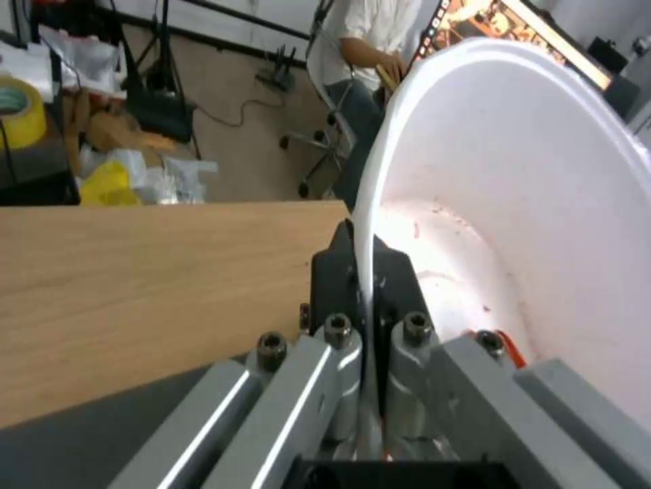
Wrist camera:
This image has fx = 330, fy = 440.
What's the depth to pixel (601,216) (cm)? 19.6cm
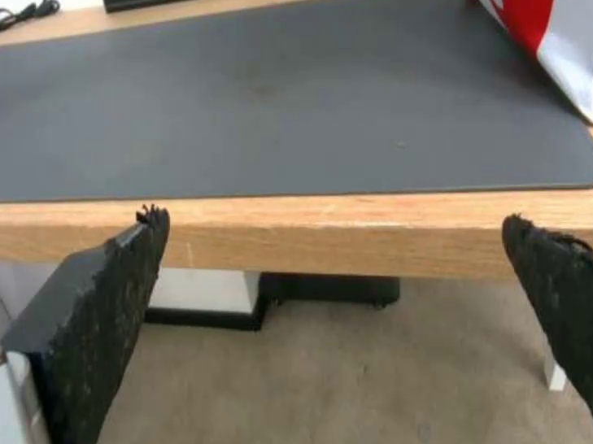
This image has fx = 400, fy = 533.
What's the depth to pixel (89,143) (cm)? 32.8cm
